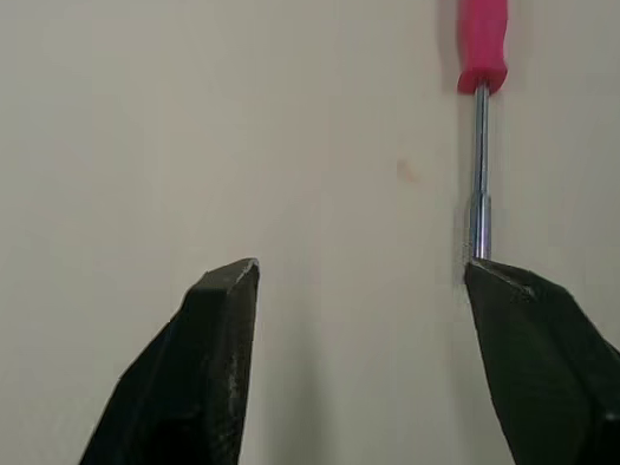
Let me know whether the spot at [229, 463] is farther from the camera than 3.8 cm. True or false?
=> true
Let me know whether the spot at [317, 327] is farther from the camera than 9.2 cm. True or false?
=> true
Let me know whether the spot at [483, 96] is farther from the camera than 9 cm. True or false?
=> true
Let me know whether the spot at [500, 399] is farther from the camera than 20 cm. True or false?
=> false
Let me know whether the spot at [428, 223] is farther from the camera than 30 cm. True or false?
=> false
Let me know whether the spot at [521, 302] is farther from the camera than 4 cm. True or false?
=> true
